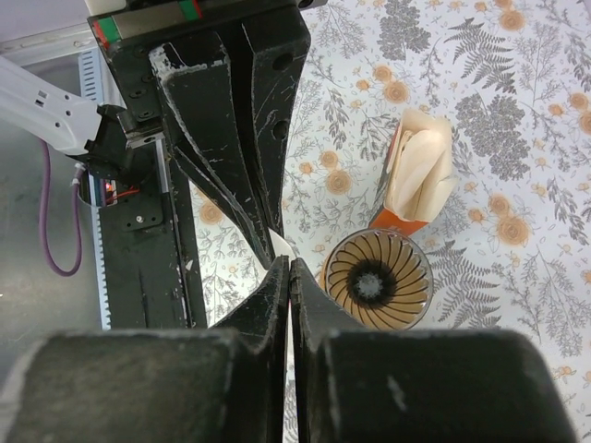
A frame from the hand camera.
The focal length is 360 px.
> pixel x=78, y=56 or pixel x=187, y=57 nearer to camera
pixel x=187, y=57
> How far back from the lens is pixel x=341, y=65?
approximately 609 mm
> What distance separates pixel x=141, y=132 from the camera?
approximately 179 mm
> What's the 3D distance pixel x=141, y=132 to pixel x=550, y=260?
approximately 567 mm
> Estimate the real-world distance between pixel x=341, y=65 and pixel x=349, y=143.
approximately 143 mm
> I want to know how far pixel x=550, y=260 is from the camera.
approximately 515 mm
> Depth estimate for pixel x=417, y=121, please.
approximately 453 mm
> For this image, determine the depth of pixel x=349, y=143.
approximately 576 mm
